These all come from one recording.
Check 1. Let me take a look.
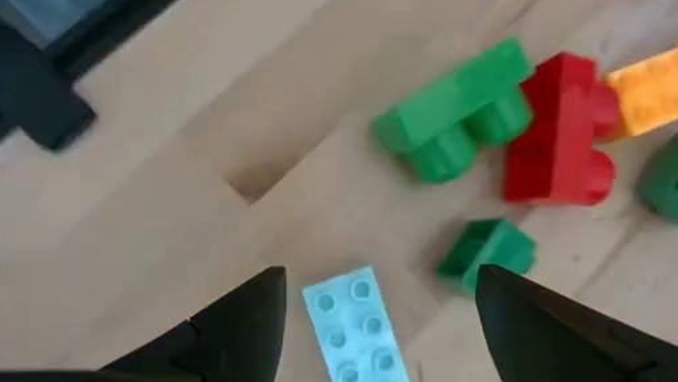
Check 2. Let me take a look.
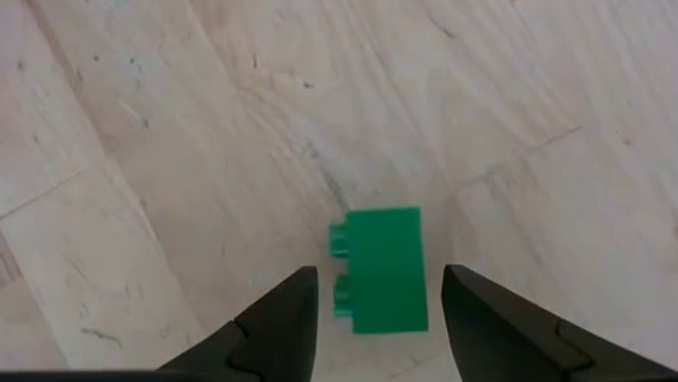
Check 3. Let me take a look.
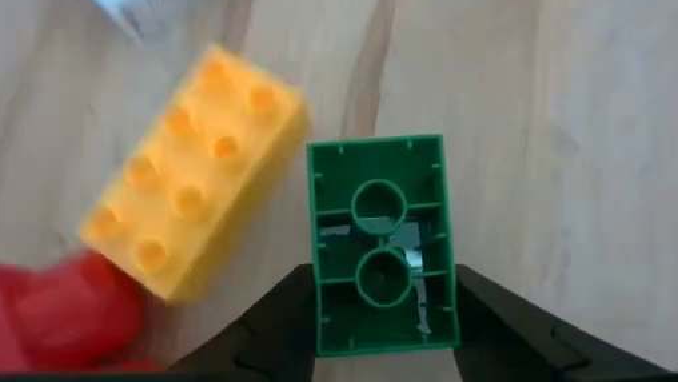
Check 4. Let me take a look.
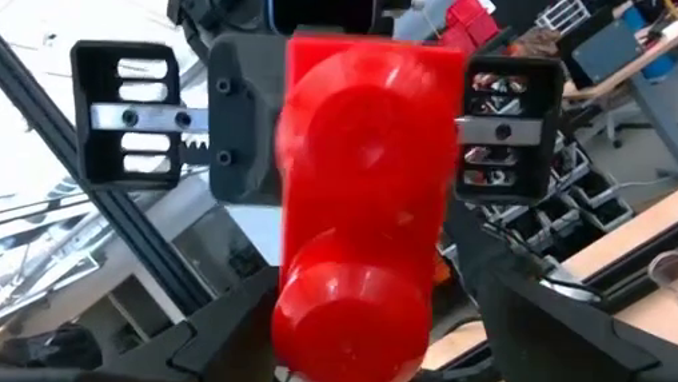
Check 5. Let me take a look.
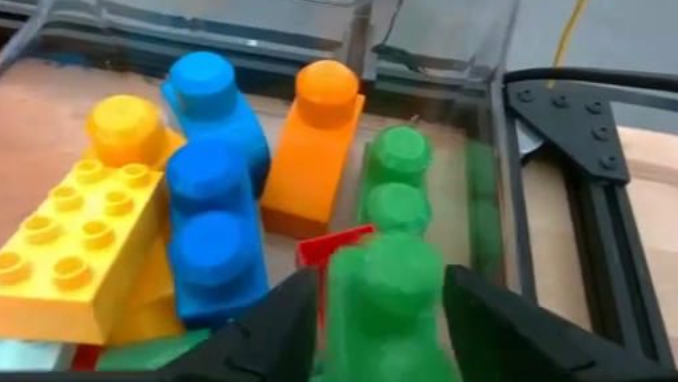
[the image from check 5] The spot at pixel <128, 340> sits 134 mm from the camera.
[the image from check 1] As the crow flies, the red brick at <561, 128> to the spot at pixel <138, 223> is 182 mm.
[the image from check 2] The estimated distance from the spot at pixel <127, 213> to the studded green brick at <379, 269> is 87 mm.
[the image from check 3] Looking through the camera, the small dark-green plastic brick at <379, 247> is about 97 mm away.
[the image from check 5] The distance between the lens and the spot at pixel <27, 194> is 210 mm.
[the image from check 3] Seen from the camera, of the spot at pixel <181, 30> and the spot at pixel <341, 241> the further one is the spot at pixel <181, 30>.
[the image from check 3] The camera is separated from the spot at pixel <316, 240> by 97 mm.
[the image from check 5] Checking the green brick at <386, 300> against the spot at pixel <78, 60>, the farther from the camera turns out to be the spot at pixel <78, 60>.
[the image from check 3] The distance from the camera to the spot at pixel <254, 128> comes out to 111 mm.
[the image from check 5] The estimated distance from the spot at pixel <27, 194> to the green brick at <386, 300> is 195 mm.
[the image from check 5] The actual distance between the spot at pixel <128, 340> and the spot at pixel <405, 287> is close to 90 mm.
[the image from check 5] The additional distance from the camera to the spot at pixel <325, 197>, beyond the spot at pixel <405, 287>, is 74 mm.
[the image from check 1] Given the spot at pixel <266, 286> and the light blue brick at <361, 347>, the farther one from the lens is the light blue brick at <361, 347>.
